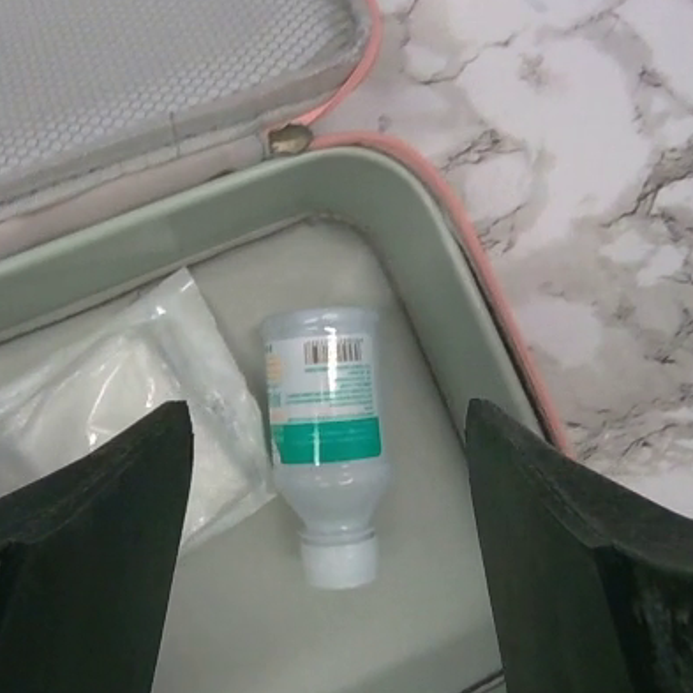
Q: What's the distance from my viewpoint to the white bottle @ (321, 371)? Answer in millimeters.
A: Roughly 245 mm.
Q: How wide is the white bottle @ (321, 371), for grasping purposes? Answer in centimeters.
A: Roughly 4 cm.
